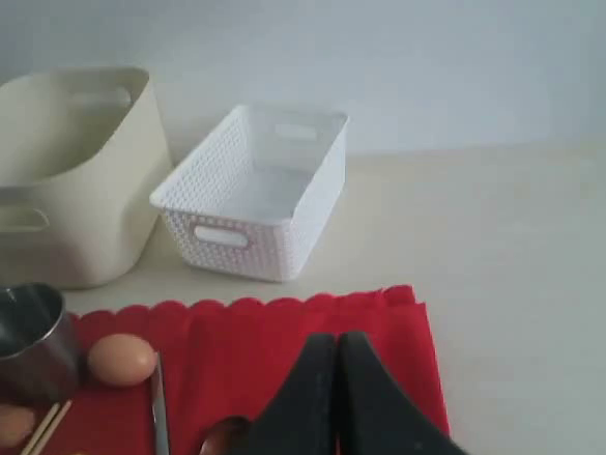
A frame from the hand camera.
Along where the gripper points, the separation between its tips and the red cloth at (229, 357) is 28 centimetres.
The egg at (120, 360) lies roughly 34 centimetres from the fingertips.
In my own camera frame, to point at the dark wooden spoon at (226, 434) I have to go down.
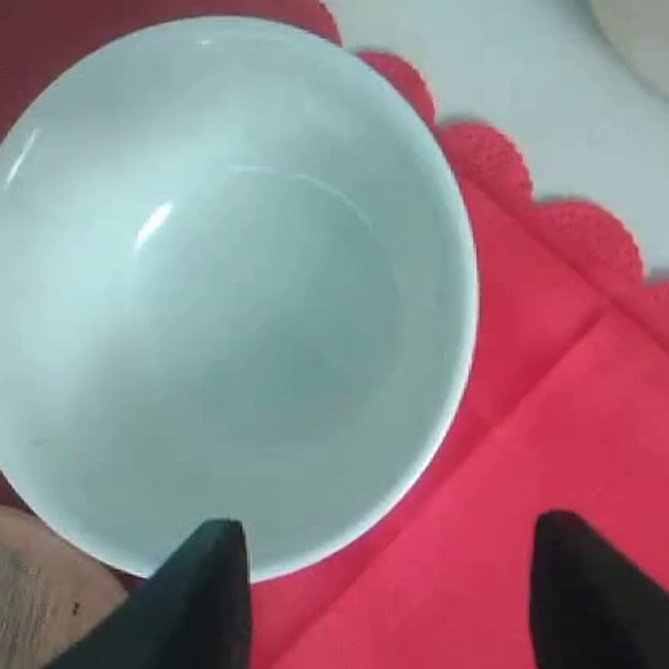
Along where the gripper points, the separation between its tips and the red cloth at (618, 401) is 9 centimetres.
